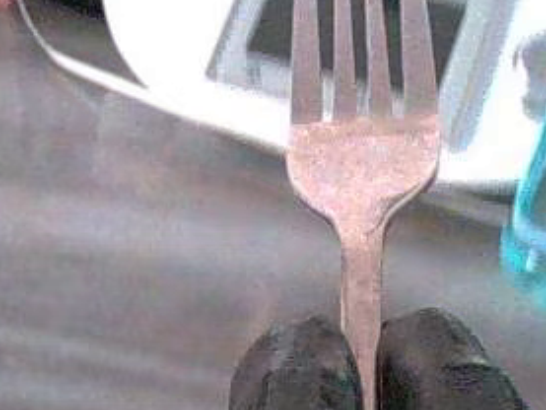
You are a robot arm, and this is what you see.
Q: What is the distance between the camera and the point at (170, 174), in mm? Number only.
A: 362
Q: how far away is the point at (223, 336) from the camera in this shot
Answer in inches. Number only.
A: 10.1
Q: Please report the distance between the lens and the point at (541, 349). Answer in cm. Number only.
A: 28.5
